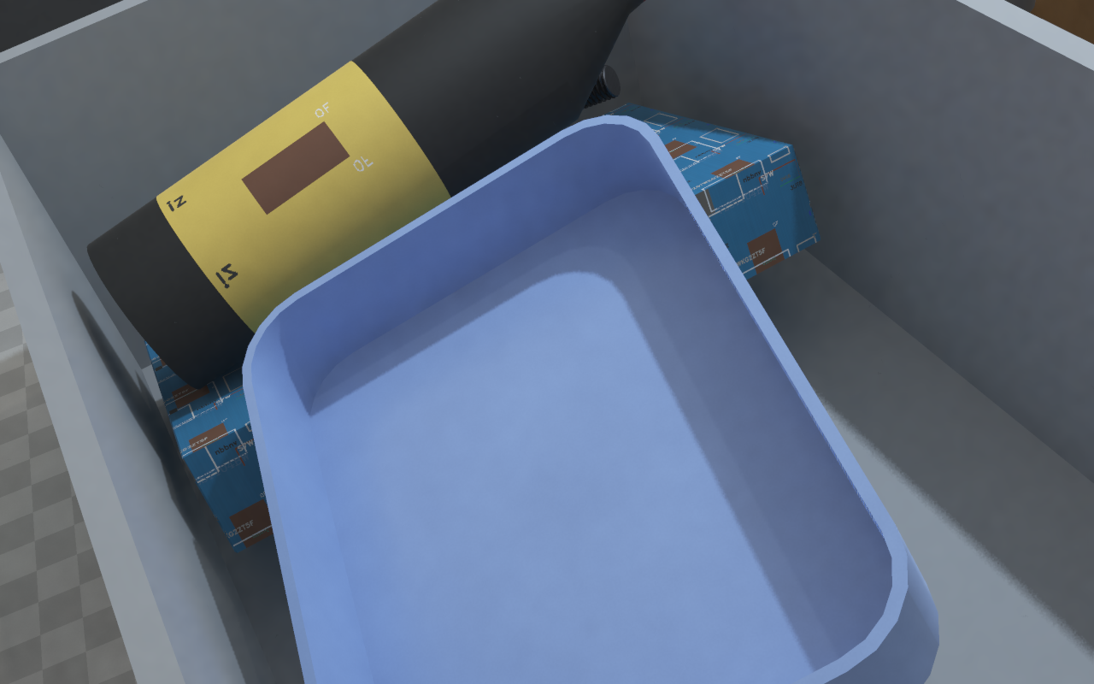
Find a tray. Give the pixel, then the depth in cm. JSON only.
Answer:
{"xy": [568, 452], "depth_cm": 50.8}

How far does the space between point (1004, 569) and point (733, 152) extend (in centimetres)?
24.5

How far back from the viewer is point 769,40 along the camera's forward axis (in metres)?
0.68

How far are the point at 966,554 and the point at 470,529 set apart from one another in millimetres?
239

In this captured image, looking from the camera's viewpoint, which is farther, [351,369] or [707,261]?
[351,369]

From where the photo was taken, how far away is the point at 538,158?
0.54 m

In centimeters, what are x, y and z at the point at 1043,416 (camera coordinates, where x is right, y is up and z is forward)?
(23.8, -3.6, 61.6)

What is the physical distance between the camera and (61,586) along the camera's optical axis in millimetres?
697

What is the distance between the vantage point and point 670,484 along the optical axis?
0.48 meters

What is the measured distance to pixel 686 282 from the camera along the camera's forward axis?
0.53 meters

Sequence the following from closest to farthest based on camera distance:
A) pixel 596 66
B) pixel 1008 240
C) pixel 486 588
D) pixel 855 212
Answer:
pixel 486 588
pixel 1008 240
pixel 596 66
pixel 855 212

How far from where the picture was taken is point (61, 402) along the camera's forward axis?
1.510ft

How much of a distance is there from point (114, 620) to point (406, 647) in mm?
250

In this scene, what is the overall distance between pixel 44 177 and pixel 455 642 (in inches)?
15.42

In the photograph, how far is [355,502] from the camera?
542mm

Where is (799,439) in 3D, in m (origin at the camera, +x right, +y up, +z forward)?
(0.092, -0.036, 0.467)

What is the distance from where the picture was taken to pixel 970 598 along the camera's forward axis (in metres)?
0.57

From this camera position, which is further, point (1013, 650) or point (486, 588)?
point (1013, 650)
